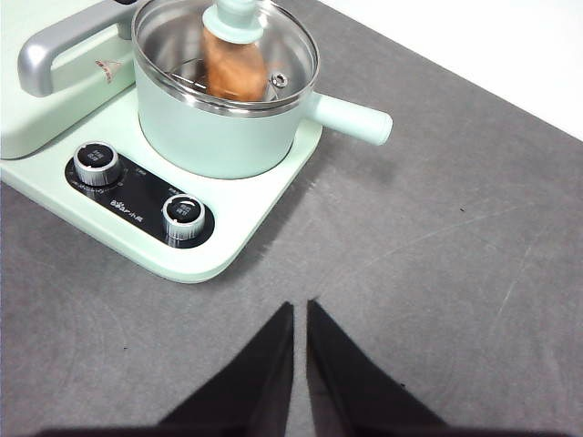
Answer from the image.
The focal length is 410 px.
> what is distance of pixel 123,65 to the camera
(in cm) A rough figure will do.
39cm
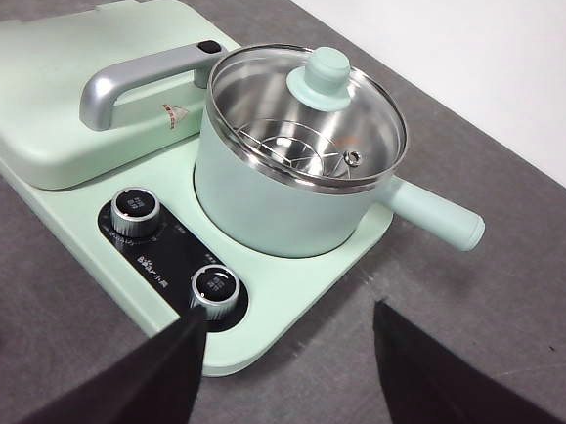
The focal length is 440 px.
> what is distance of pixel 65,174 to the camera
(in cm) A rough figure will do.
32cm
